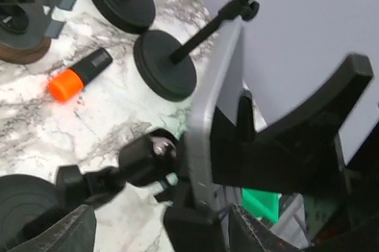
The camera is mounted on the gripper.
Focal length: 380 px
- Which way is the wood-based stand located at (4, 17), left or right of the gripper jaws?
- Left
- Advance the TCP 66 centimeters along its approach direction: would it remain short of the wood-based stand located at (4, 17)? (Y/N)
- N
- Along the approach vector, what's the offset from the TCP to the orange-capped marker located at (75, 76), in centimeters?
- 26.0 centimeters
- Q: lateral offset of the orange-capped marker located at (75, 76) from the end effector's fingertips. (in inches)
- 4.2 inches to the left
